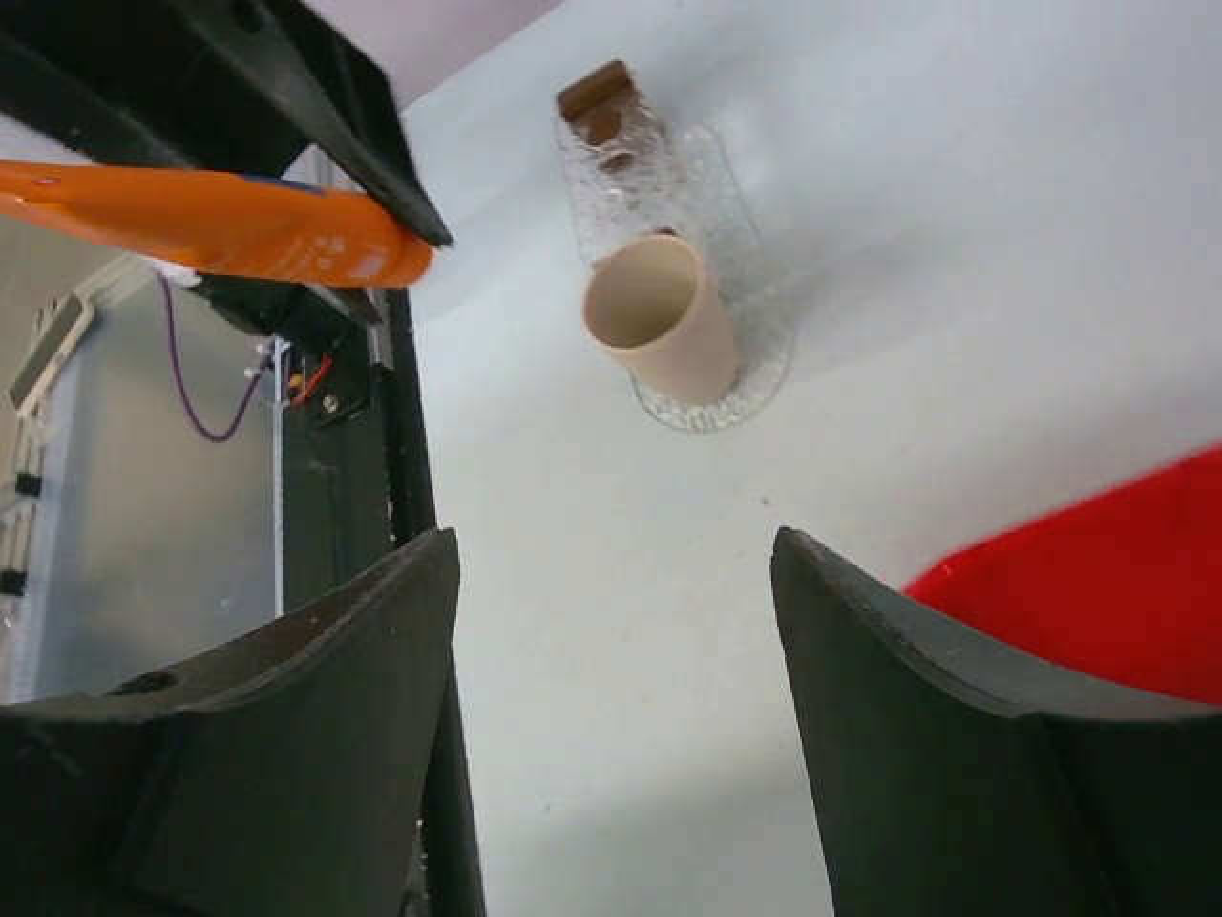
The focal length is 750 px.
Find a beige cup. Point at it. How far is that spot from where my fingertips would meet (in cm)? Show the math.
Where the fingertips would meet: pixel (613, 547), depth ≈ 14.9 cm
Beige cup: pixel (655, 314), depth ≈ 49.8 cm
Forward = object depth - fingertip depth = 49.8 - 14.9 = 34.9 cm
Right of the fingertips ≈ 2.5 cm
Down from the fingertips ≈ -11.6 cm
Total distance = √(forward² + right² + down²) = √(34.9² + 2.5² + (-11.6)²) = 36.9 cm
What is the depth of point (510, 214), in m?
0.668
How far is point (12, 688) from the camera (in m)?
0.756
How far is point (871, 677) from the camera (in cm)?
9.3
